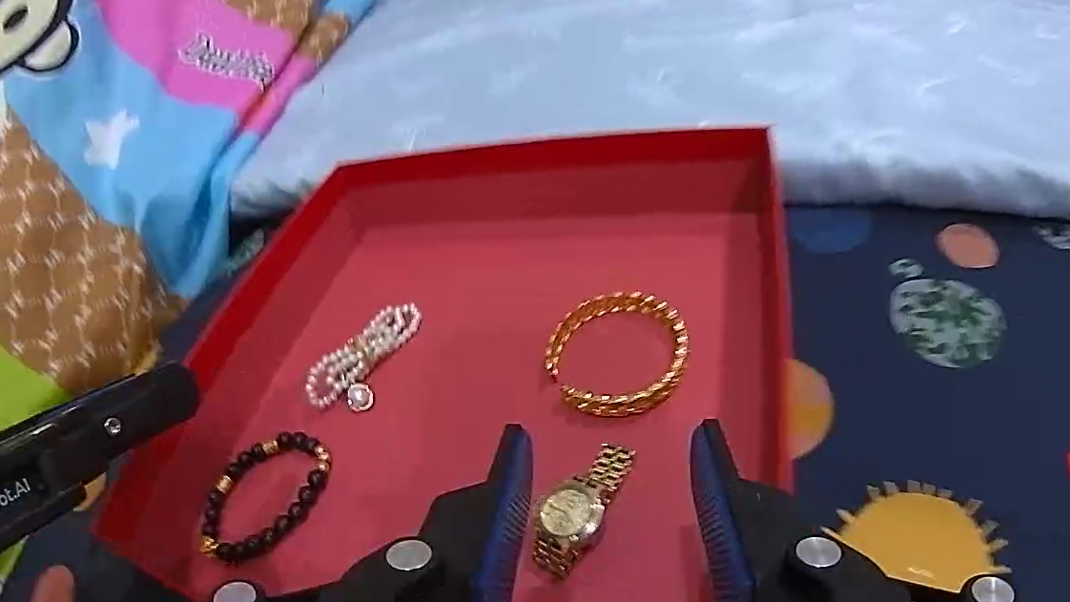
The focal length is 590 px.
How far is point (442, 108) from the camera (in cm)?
36.5
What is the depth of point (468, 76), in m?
0.40
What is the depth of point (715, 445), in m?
0.11
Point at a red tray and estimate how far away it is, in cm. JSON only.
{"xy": [493, 238], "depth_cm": 30.6}
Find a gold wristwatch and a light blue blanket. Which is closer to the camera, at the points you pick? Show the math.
Gold wristwatch: pixel (567, 523), depth ~ 17.4 cm
Light blue blanket: pixel (949, 45), depth ~ 34.0 cm
Compare the depths: 17.4 < 34.0
Closer: gold wristwatch
